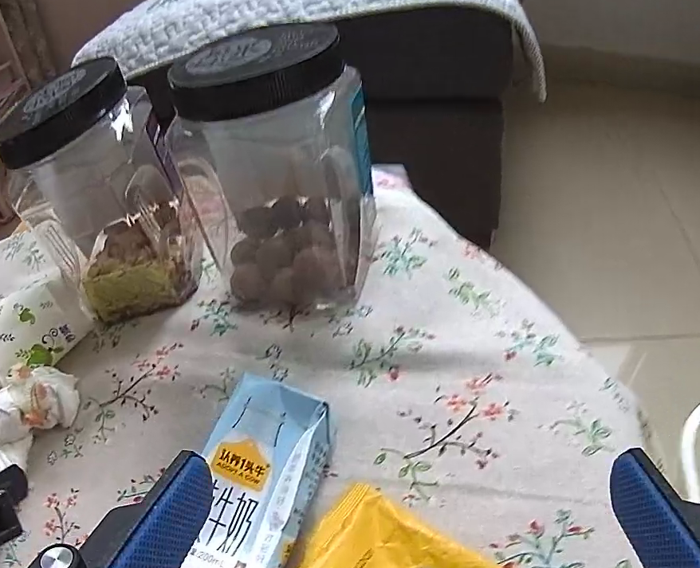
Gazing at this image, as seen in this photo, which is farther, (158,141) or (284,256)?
(158,141)

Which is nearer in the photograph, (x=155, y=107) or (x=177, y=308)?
(x=177, y=308)

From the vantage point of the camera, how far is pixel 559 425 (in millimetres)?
234

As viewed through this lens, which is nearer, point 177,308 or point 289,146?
point 289,146

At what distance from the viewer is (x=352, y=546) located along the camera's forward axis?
19.4cm

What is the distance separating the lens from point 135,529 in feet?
0.258

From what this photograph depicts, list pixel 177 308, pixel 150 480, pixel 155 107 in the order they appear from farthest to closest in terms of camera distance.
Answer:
pixel 155 107 → pixel 177 308 → pixel 150 480

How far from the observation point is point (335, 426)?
257 millimetres

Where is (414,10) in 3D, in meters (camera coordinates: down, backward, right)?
(-0.270, -0.429, 0.055)

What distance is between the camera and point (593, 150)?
2.738 feet

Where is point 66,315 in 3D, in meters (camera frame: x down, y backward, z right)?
(0.018, -0.304, -0.200)

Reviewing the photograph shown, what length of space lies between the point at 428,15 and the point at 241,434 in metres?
0.413

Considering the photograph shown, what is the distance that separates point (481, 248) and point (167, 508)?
65.5cm

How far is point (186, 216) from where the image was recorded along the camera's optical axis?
1.142 ft

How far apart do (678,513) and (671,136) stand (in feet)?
3.466

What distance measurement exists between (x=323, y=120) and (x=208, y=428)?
7.11 inches

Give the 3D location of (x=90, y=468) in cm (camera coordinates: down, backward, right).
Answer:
(11.0, -26.1, -16.6)

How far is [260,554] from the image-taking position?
193mm

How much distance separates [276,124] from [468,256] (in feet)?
0.577

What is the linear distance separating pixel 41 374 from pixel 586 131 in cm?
98.2

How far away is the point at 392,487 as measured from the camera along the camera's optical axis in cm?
22.8

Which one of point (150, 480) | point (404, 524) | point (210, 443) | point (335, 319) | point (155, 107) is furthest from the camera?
point (155, 107)

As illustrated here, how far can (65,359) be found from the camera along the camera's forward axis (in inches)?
12.70
